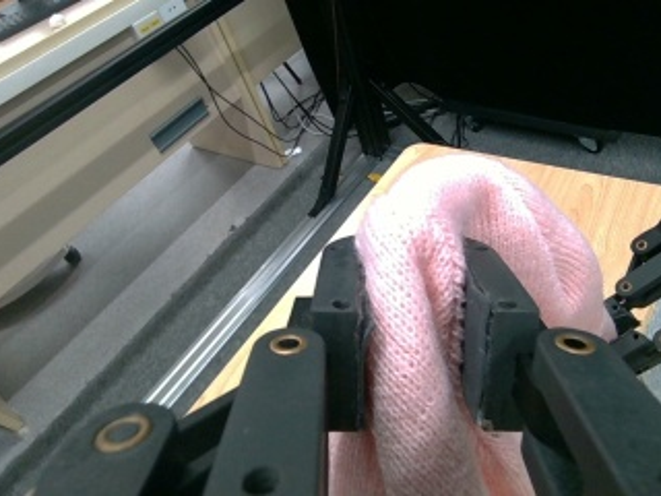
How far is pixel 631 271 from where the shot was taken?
207 millimetres

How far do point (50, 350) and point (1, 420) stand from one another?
10.13 inches

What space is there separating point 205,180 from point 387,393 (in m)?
1.83

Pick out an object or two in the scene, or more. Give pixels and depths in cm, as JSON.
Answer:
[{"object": "pink knit", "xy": [418, 311], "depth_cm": 8.4}]

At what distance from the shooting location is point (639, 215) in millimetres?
440

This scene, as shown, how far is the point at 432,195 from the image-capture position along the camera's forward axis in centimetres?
10.2

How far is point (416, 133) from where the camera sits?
57.93 inches

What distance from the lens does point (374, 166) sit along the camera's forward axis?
5.187 ft

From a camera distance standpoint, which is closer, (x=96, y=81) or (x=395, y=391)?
(x=395, y=391)

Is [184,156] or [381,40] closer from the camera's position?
[381,40]

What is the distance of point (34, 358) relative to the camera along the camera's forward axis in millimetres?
1438

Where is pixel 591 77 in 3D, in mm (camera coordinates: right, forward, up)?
(717, 1177, 468)

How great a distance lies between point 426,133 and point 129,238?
114.1 cm

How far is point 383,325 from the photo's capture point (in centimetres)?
8.4

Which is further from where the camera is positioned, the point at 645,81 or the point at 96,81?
the point at 645,81

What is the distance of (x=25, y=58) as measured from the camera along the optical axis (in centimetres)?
103.9

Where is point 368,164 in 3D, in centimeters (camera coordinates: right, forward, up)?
(13.9, 159.7, 29.9)

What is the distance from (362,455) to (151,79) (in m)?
1.39
